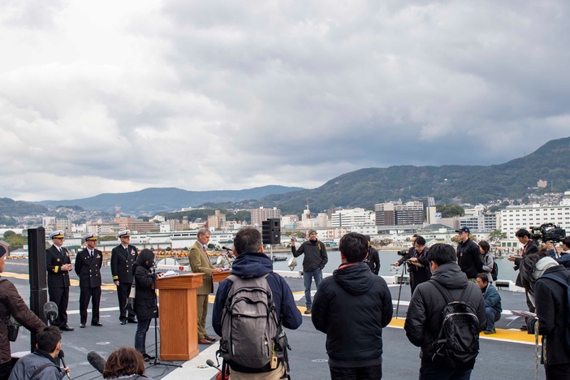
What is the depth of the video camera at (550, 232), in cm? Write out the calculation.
Opposite edges: (530, 233), (565, 232)
Physical size ≈ 35.6 cm
Apparent size = √((565 − 530)² + (233 − 232)²) = 35 px
Focal length ≈ 550 px
Depth = focal length × physical size ÷ apparent size = 550 × 35.6 ÷ 35 = 559.4 cm
